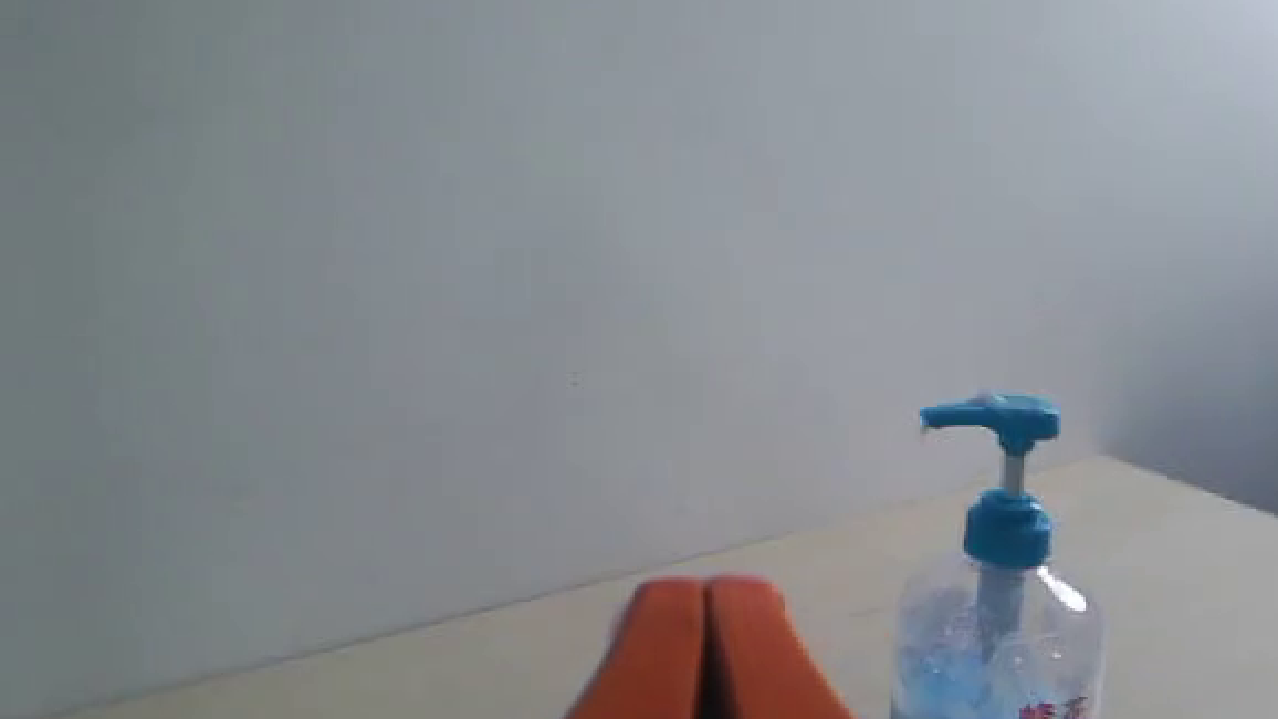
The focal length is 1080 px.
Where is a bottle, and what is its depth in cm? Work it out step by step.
Pixel: (998, 702)
Endpoints: (899, 633), (1099, 653)
Size in pixels = sqrt((1099 - 899)^2 + (653 - 633)^2) = 201 px
Real size ≈ 8.2 cm
Distance from the camera = focal length * real size / size in pixels = 1080 * 8.2 / 201 = 44.1 cm
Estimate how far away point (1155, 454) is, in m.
1.235
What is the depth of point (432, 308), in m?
0.723
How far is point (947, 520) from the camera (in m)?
0.979
